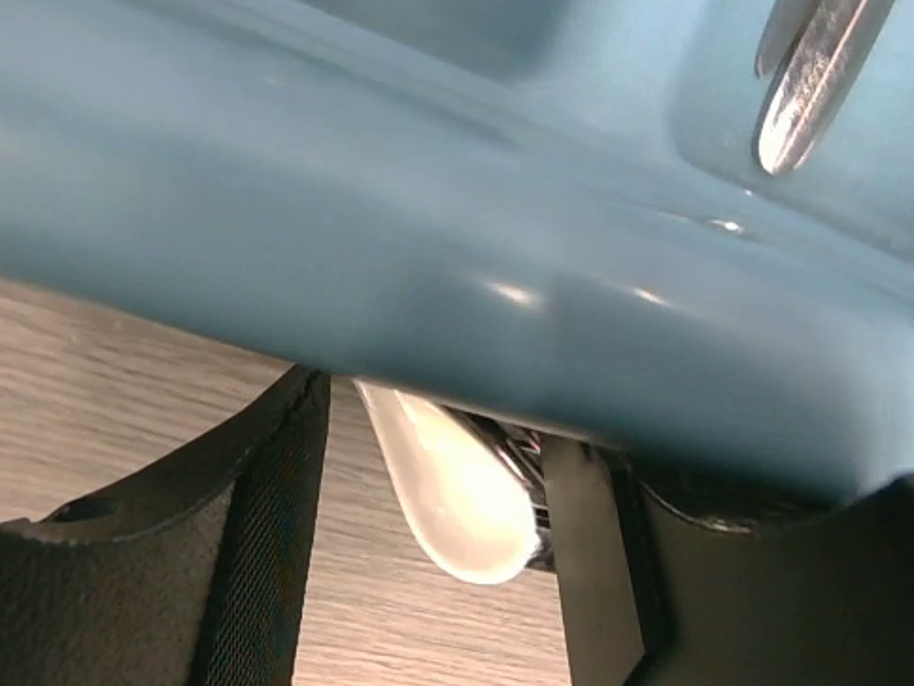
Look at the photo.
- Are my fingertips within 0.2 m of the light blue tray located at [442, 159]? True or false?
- true
